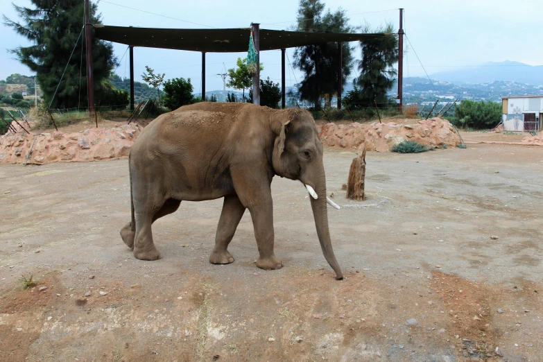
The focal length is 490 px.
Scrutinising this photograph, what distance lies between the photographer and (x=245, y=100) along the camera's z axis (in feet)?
102

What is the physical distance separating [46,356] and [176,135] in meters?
2.97

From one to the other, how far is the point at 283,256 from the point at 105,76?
2179cm

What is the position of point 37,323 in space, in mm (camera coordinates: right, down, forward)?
(-2578, 1572, 5410)

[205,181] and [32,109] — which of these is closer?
[205,181]

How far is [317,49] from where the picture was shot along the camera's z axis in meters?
30.7

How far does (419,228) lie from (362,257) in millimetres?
2337

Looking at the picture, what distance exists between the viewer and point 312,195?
584cm

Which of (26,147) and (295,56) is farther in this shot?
(295,56)

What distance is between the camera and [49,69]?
2423cm

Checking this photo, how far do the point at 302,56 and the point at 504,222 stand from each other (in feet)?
78.9

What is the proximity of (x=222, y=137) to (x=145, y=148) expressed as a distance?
107cm

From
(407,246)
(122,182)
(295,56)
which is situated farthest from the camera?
(295,56)

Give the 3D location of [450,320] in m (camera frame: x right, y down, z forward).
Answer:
(1.90, 1.48, 5.21)

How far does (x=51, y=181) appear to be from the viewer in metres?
14.9

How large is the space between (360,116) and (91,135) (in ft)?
45.2

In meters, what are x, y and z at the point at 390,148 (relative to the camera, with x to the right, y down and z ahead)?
(5.43, -1.50, 22.34)

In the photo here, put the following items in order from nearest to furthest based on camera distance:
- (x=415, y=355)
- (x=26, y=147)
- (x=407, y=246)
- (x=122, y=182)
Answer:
(x=415, y=355) < (x=407, y=246) < (x=122, y=182) < (x=26, y=147)

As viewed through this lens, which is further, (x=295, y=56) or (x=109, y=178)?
(x=295, y=56)

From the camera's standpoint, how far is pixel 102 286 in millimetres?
5984

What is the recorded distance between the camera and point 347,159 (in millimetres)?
19703

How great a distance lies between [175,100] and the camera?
93.5ft

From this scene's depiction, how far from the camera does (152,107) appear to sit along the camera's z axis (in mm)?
26812
